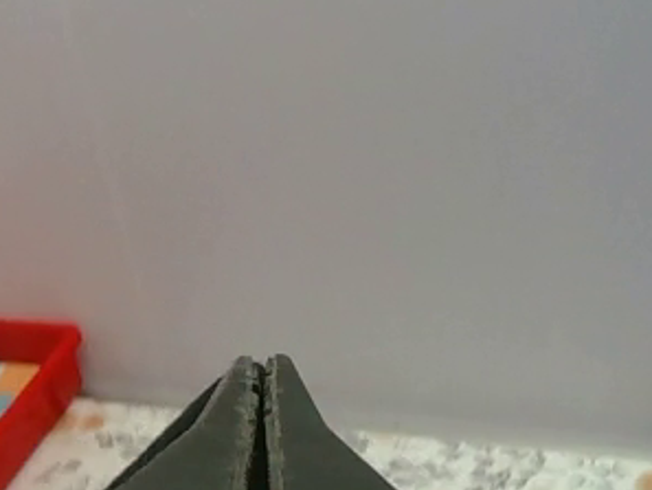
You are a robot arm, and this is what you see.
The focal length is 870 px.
1. I'm trying to figure out if the spot at <347, 288> or the spot at <117, 339> is closer to the camera. Which?
The spot at <347, 288> is closer to the camera.
2. distance camera the spot at <141, 132>
It's roughly 0.795 m from the lens.
3. The spot at <347, 288> is how far from the spot at <453, 203>?
Close to 0.140 m.
4. What's the distance between the spot at <409, 172> and the spot at <519, 403>?
Somewhere around 0.256 m.
5. I want to know how far the spot at <519, 403> is from the camera.
That's 0.826 m.
